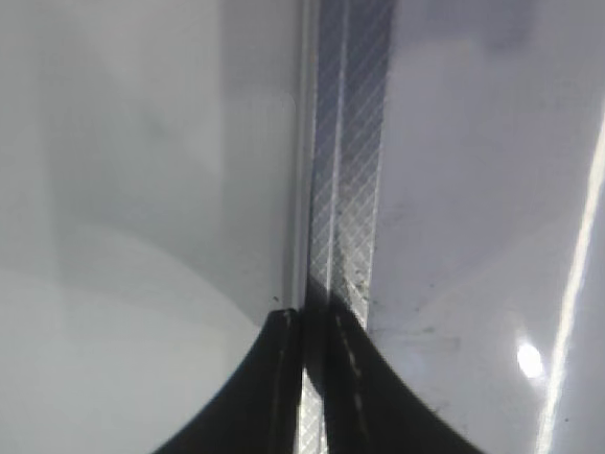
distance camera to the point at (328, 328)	10.7 cm
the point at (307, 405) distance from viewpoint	13.5 cm
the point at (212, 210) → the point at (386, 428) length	6.5 cm
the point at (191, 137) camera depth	11.3 cm
